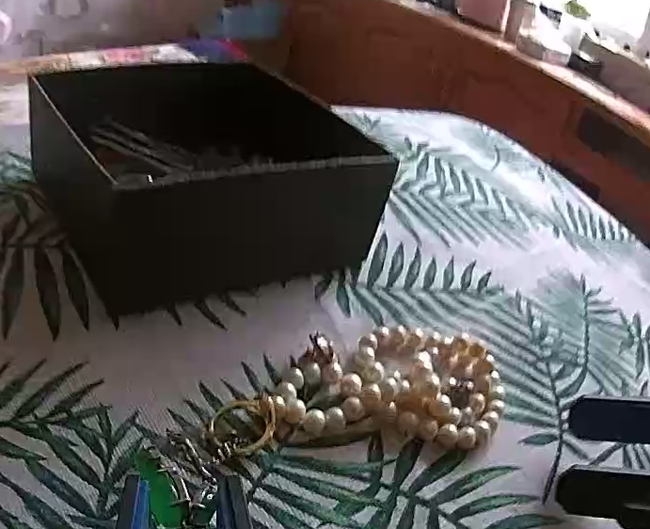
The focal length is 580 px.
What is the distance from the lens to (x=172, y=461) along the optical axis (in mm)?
161

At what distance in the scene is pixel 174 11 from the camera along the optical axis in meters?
2.07

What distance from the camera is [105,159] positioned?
10.58 inches

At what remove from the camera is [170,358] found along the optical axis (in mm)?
196

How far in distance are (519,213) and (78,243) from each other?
0.29 m

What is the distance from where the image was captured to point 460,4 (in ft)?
5.60

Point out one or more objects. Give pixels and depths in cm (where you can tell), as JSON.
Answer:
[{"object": "gold ring", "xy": [243, 423]}, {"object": "pearl necklace", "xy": [412, 383]}, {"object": "wooden ledge", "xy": [468, 58], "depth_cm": 146.6}, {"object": "black open box", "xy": [205, 181], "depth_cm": 19.0}, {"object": "green pendant", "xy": [163, 498], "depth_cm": 15.0}]

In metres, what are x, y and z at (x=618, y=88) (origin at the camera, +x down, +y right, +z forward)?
(-0.526, 0.874, 1.480)

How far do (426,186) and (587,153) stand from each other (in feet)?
3.57

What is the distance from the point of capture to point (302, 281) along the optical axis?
9.92 inches

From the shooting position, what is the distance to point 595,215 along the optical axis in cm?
42.9

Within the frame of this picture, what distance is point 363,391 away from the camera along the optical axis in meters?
0.20

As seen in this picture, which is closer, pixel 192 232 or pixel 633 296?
pixel 192 232

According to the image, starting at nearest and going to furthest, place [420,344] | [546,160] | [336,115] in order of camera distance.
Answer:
[420,344] → [336,115] → [546,160]

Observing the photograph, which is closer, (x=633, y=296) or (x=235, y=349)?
(x=235, y=349)

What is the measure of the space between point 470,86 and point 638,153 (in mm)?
494

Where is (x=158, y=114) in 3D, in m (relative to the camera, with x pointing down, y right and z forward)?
(-0.081, -0.084, 0.291)

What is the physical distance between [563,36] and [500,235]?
1.50 m
